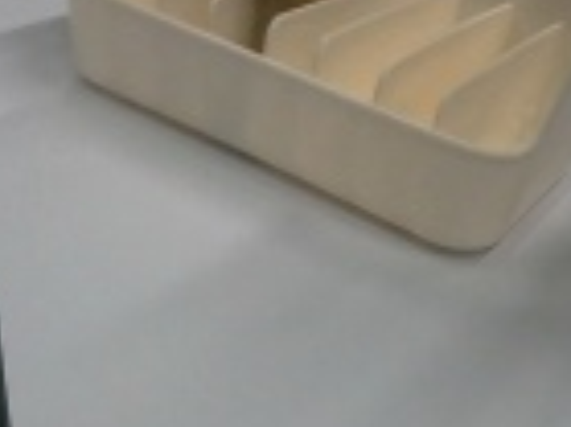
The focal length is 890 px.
1. What distance separates the rack located at (371, 117) from point (338, 215)?
4.8 cm
2. What distance separates point (108, 219) from point (55, 145)?
5.7 cm
3. What distance separates point (269, 252) from point (412, 14)?
13.3 cm
4. What distance separates point (211, 396) from point (552, 392)?
11.2 cm
5. Depth-wise, which is further back, point (211, 396) or point (55, 145)?
Point (55, 145)
6. What distance separates the rack located at (371, 117) from the camera?
32.9 cm
7. What distance separates point (269, 252) from the camera?
33.1 cm
8. distance camera point (108, 219)
33.4 cm
